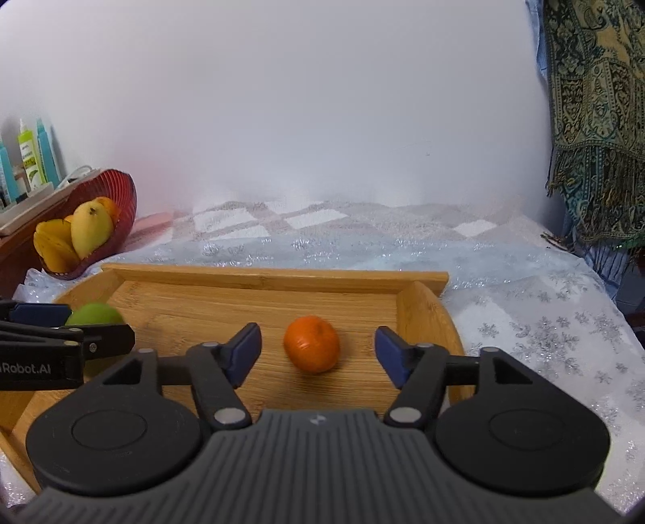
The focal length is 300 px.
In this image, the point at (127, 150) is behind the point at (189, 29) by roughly fifteen centimetres.
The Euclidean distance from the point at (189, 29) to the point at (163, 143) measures twenty-four centimetres.
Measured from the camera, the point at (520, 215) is forty-one centimetres away.
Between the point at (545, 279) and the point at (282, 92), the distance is forty-six centimetres.
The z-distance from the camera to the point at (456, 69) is thirty-seven centimetres.
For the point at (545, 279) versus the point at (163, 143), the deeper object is the point at (163, 143).
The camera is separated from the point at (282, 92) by forty-four centimetres.
